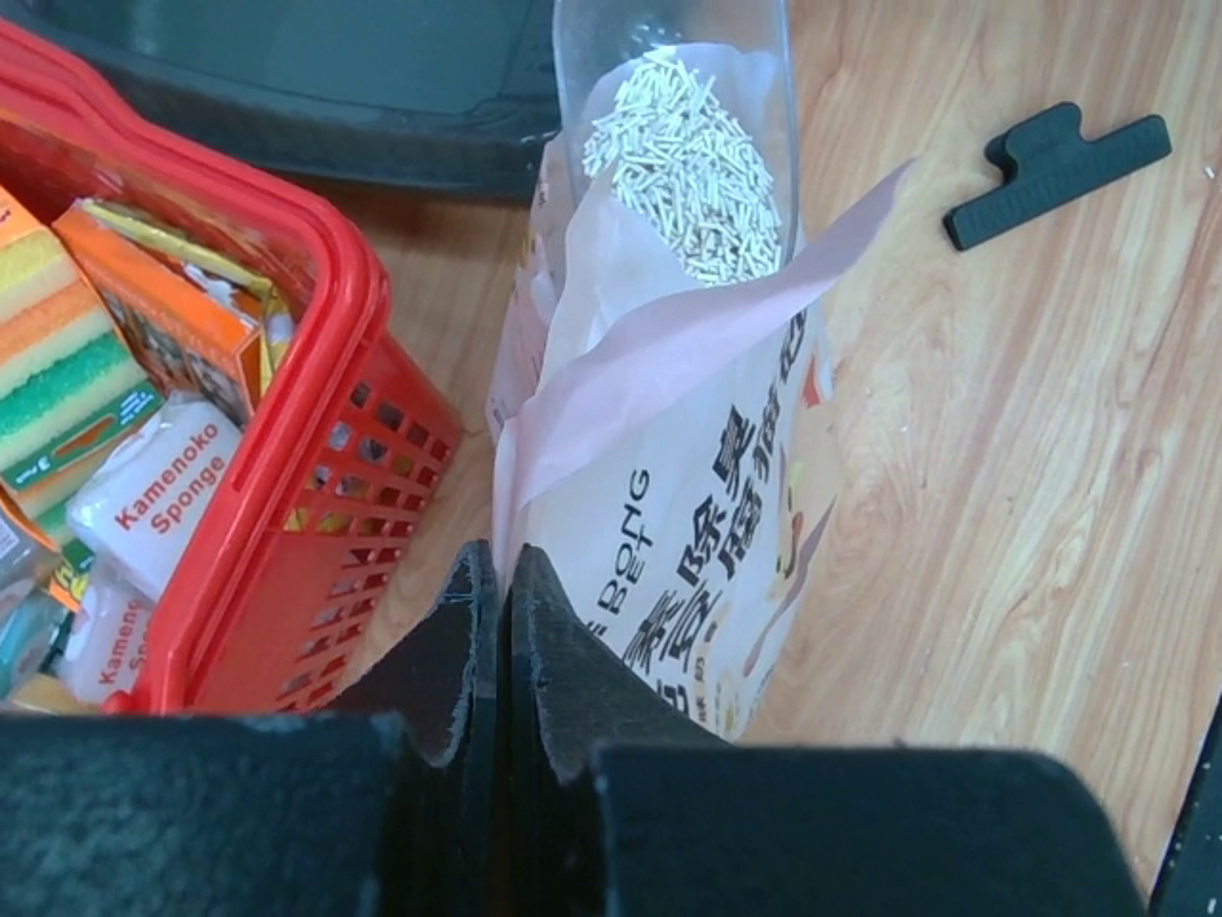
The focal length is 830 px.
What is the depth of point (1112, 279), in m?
0.386
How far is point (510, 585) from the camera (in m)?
0.123
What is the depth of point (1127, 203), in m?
0.387
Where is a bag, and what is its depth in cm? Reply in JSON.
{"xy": [669, 463], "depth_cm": 20.1}
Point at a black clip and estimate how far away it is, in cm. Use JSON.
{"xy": [1053, 163], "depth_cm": 38.3}
